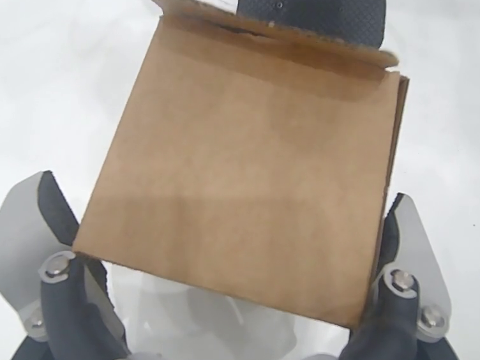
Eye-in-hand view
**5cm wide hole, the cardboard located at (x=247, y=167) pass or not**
No

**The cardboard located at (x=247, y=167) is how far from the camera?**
9.2cm

